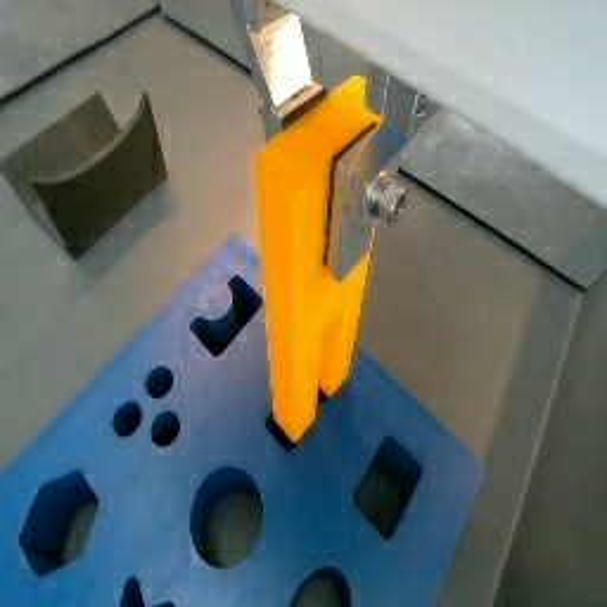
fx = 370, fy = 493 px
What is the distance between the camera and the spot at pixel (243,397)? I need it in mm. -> about 249mm
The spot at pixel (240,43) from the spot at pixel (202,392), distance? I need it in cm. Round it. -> about 39cm
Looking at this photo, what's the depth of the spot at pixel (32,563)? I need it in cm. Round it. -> about 21cm
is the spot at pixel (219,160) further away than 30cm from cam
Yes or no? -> yes
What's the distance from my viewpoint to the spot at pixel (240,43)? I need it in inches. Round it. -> about 19in
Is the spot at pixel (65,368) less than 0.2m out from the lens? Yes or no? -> no
